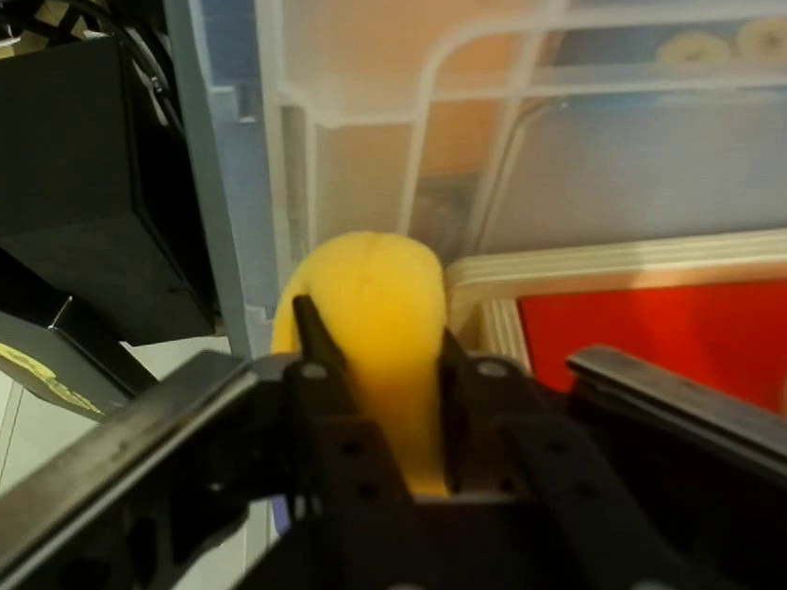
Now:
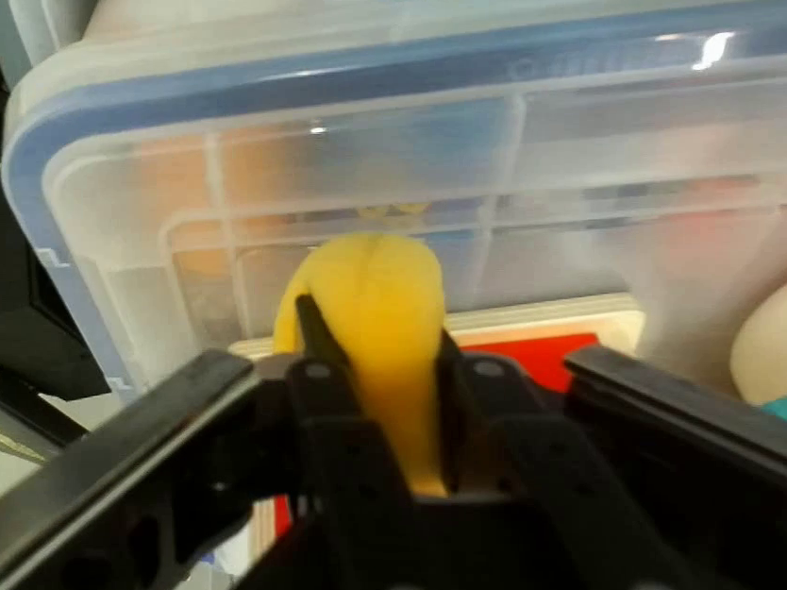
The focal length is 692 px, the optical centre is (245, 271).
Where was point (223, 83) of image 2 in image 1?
out of view
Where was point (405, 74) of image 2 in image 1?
out of view
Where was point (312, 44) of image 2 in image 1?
out of view
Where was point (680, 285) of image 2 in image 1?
out of view
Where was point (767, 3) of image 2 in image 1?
out of view
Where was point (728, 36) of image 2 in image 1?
out of view
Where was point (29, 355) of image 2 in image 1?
[113, 282]
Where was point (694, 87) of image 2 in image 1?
out of view
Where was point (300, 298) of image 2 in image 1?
on the gripper
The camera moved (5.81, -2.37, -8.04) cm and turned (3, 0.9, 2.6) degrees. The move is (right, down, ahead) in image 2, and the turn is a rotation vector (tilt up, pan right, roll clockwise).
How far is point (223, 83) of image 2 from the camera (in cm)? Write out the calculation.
Match in image 1: out of view, so can't triangulate
Estimated depth ≈ 18.3 cm
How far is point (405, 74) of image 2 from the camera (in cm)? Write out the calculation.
Match in image 1: out of view, so can't triangulate
Estimated depth ≈ 17.9 cm
